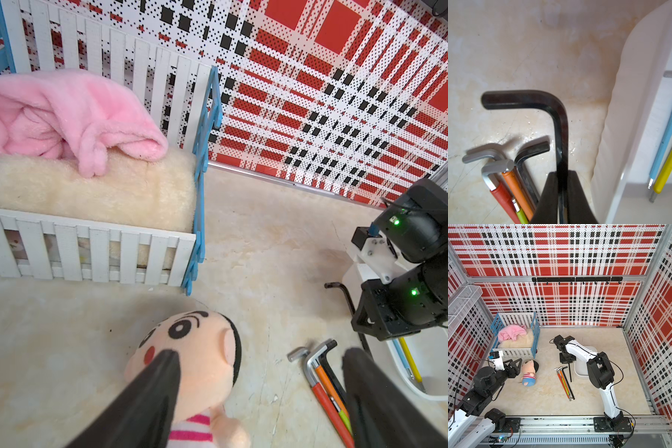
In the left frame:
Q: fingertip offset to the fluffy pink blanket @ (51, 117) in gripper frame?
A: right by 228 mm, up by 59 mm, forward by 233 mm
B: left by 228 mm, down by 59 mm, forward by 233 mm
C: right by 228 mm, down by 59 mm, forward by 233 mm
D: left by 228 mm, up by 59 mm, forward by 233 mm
D
